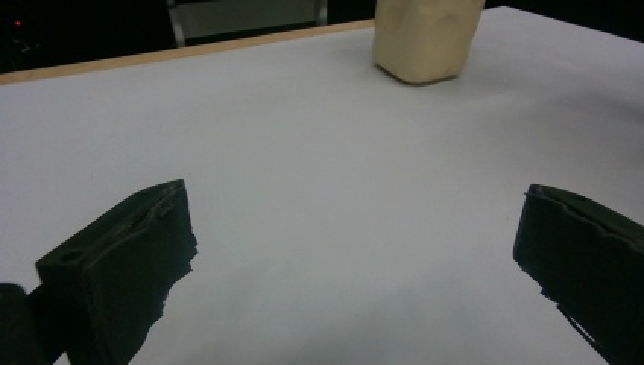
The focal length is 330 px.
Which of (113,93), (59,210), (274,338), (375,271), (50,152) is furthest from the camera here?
(113,93)

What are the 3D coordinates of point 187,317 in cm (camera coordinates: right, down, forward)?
(-6.2, 6.2, 15.2)

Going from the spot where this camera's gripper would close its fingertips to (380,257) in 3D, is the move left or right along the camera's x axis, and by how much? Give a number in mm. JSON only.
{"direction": "right", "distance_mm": 22}

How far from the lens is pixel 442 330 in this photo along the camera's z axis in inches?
5.87

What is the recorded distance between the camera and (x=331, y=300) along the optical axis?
0.160m

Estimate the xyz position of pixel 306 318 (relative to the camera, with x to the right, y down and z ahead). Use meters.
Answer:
(-0.008, 0.063, 0.153)

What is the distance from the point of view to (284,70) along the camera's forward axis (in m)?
0.366

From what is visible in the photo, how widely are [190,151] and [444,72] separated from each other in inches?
10.15

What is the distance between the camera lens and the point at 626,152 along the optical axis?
0.847 ft

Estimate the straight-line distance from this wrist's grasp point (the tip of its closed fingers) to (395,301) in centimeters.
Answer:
7.3

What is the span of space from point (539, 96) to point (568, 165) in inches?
4.64

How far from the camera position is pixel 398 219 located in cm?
20.0

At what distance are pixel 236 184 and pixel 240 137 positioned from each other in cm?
5.7

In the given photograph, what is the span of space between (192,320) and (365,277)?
8.5 cm

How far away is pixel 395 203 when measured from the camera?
0.691 feet

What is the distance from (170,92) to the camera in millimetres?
322

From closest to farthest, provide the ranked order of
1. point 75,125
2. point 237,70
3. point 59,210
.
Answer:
1. point 59,210
2. point 75,125
3. point 237,70

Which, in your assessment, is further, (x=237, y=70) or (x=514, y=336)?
(x=237, y=70)

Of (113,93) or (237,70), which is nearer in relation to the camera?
(113,93)

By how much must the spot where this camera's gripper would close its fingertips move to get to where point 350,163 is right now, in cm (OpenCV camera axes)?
(1.1, -2.2, 12.7)

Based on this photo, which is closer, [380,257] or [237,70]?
[380,257]

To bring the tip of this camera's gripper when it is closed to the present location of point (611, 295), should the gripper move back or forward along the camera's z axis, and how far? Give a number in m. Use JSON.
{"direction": "back", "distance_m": 0.049}

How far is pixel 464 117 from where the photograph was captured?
0.294 m

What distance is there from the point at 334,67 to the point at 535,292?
0.294 metres

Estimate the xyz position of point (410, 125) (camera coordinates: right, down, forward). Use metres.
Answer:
(0.076, -0.049, 0.282)

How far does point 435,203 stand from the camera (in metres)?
0.211

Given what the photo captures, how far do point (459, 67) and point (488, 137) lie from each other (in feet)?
0.370
